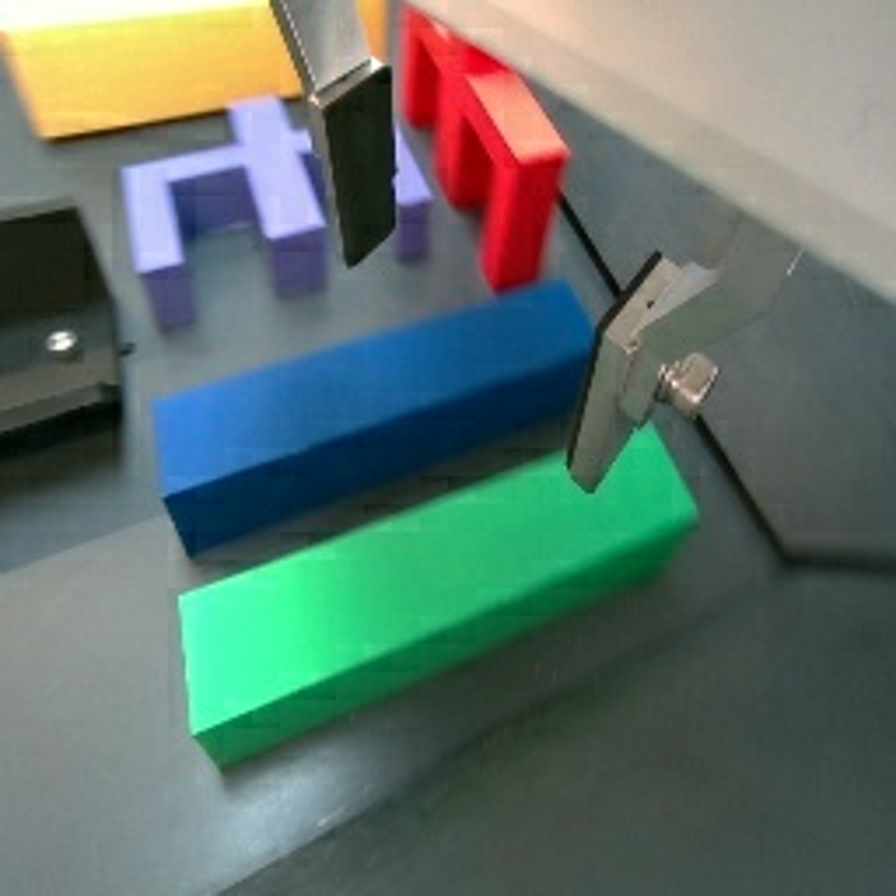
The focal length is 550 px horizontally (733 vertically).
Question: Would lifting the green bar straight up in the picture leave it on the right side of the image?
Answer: no

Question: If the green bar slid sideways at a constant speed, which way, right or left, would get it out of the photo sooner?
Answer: left

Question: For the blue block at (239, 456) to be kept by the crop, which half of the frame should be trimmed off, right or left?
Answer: right

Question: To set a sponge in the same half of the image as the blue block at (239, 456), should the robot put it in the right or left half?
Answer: left

